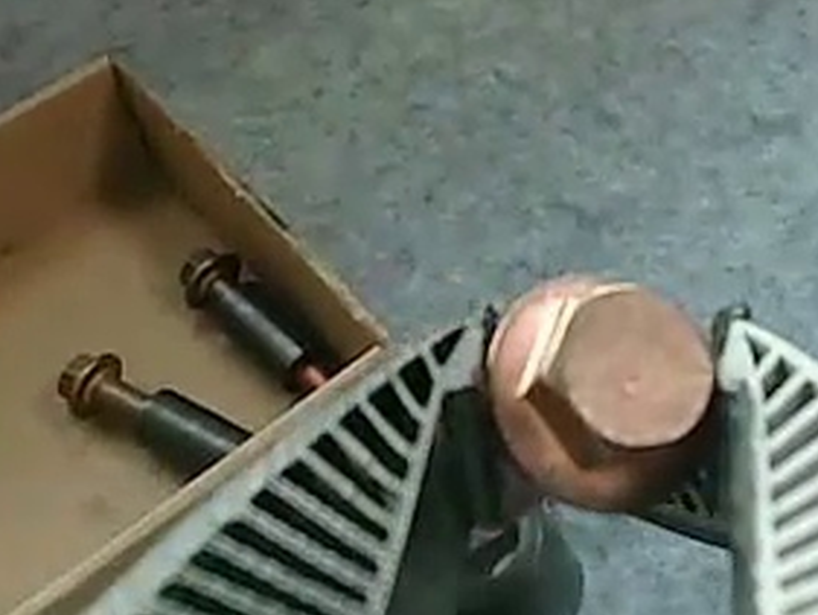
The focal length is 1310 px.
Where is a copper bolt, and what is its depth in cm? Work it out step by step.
Location: (604, 377)
Endpoints: (575, 502), (618, 284)
Size in the image = sqrt((618 - 575)**2 + (502 - 284)**2) = 222 px
Real size ~ 1.9 cm
Distance = focal length * real size / size in the image = 1310 * 1.9 / 222 = 11.2 cm
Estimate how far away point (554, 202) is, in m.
0.45
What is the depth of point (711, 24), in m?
0.50
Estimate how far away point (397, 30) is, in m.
0.50
